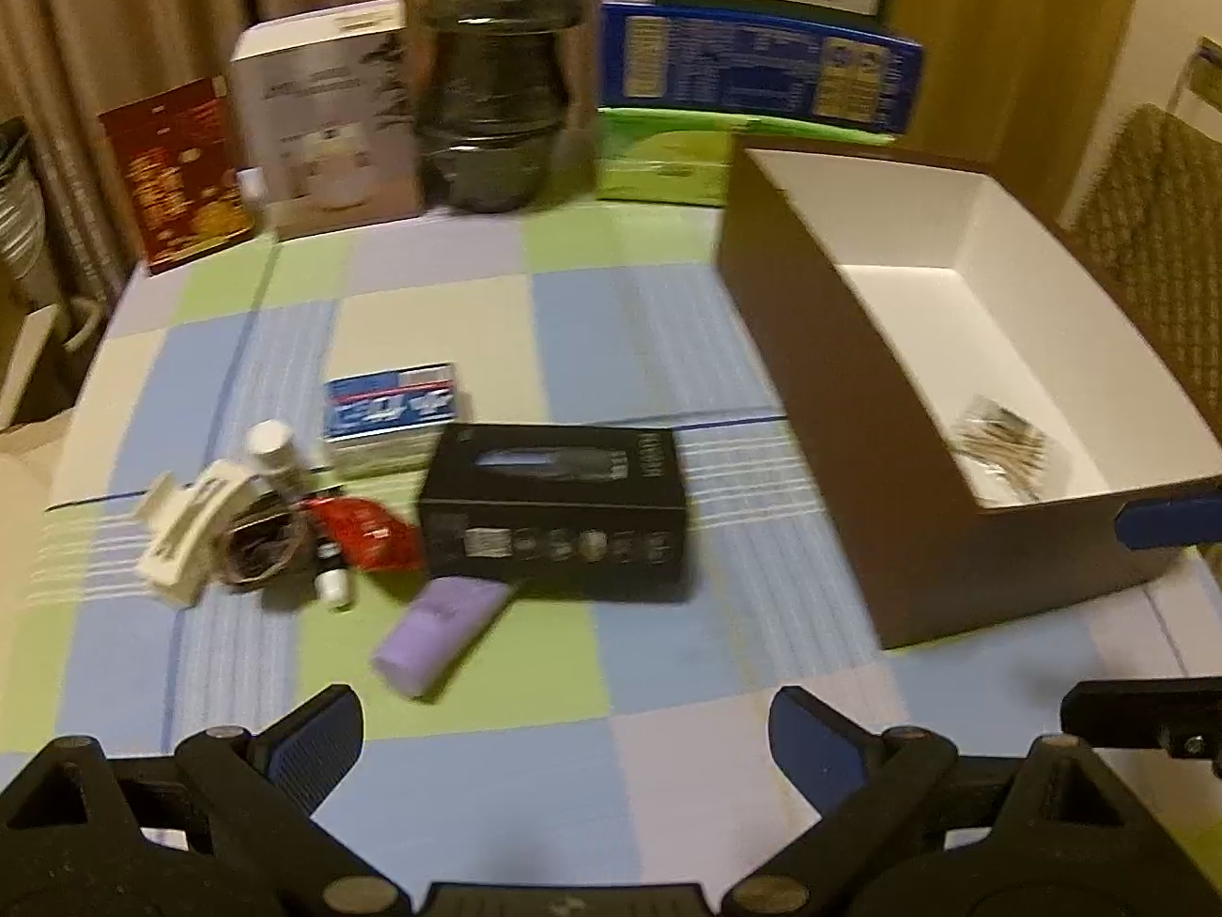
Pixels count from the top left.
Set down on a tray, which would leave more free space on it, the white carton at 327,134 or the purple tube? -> The purple tube
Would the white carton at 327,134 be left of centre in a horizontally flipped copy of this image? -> No
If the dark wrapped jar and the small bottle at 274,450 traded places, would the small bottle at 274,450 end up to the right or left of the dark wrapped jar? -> Right
